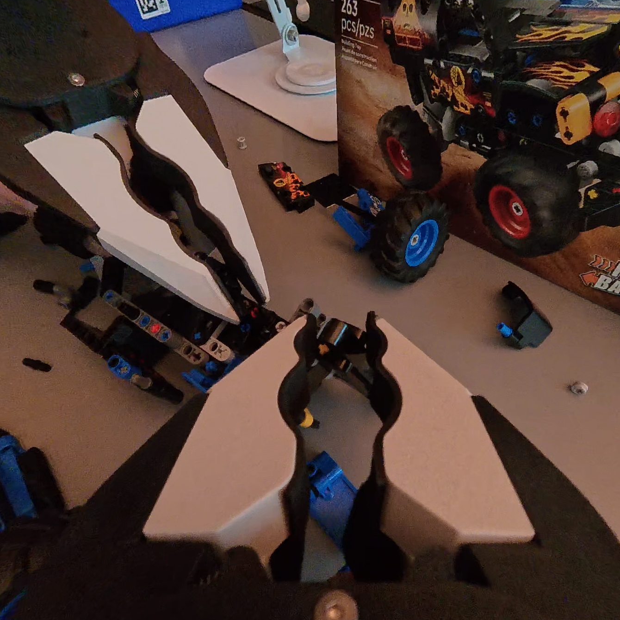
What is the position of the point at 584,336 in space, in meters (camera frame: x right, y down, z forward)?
(0.171, 0.018, 0.217)

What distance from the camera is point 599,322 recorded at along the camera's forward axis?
22.2 cm

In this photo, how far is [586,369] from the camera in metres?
0.202

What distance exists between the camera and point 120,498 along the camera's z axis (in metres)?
0.067

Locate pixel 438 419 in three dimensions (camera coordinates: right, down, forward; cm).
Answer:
(3.0, 2.6, 8.1)

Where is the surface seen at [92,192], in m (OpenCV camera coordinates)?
(-0.084, -0.044, 0.163)

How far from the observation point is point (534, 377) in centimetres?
20.2

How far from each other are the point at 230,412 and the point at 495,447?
60 millimetres

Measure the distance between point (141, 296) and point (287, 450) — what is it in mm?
153

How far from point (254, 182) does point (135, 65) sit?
0.163m

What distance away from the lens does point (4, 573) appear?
0.391ft

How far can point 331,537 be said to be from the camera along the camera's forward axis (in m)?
0.156

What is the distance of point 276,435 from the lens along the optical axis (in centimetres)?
8.0

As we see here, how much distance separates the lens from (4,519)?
0.526 ft

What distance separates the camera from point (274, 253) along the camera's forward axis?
287mm

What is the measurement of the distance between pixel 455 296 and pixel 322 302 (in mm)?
90
